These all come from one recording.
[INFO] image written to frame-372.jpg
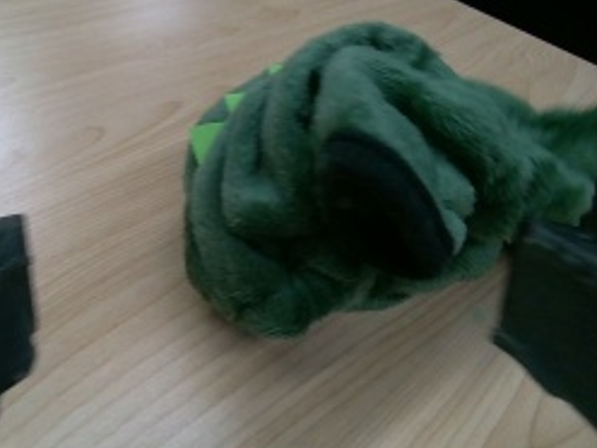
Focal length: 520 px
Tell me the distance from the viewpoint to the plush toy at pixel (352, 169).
126 millimeters
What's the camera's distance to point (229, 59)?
335 millimeters
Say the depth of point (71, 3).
342 millimeters
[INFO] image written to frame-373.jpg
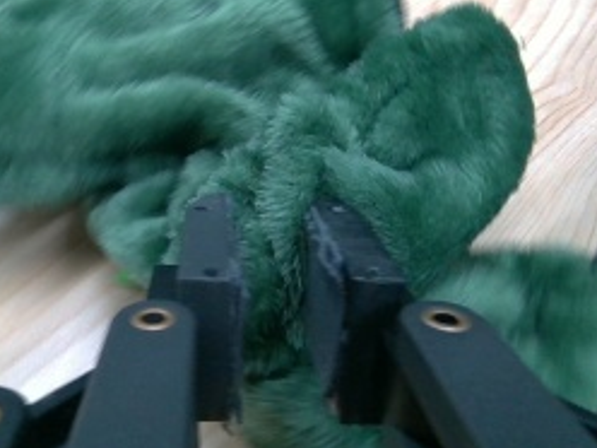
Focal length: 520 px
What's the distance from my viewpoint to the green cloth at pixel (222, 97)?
131 millimeters
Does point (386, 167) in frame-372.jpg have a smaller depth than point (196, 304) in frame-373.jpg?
no
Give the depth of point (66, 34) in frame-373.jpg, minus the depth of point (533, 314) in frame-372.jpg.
40 millimeters
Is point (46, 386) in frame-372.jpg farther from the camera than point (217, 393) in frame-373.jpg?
yes
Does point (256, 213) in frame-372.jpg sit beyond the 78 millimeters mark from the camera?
yes
